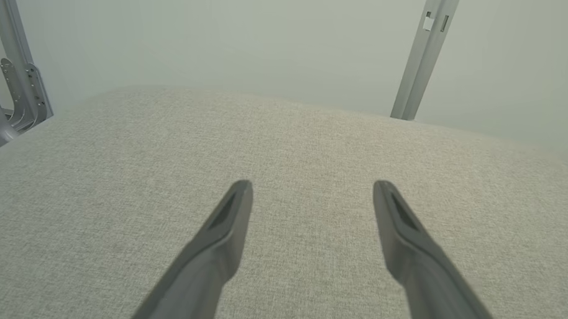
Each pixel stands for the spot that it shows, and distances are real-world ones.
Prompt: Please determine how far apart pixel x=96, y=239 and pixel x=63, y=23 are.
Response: 719 millimetres

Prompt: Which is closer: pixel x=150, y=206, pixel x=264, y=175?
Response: pixel x=150, y=206

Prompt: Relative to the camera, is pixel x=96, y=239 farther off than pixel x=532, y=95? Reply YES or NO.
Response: NO

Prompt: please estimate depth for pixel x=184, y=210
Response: 251 millimetres

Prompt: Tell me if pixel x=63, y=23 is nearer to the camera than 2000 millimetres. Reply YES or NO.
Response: YES

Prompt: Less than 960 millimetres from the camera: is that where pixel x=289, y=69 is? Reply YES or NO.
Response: YES

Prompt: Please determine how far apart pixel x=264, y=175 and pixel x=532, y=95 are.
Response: 777 millimetres

